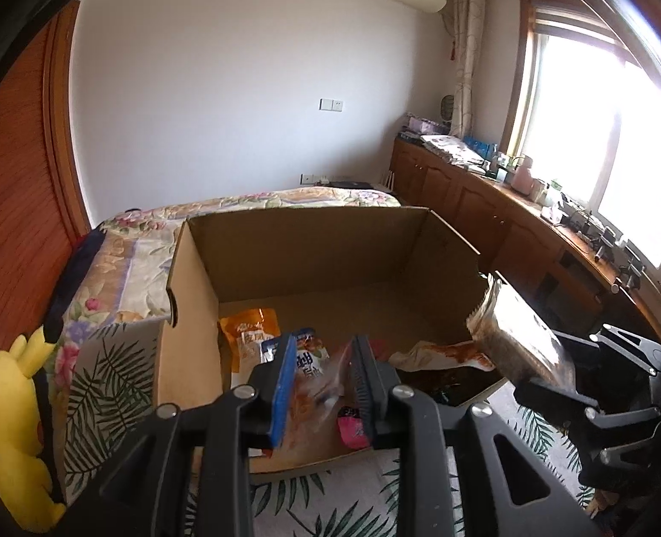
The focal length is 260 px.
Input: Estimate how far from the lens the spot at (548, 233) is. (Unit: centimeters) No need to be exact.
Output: Roughly 93 cm.
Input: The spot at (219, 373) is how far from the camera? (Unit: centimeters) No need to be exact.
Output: Roughly 24 cm.
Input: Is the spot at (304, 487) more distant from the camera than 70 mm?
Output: Yes.
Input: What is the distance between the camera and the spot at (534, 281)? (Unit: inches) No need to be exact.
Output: Roughly 41 in.
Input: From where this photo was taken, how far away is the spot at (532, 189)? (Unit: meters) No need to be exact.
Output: Roughly 1.19 m.
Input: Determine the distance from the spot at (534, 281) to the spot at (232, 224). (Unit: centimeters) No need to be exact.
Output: Roughly 139 cm.
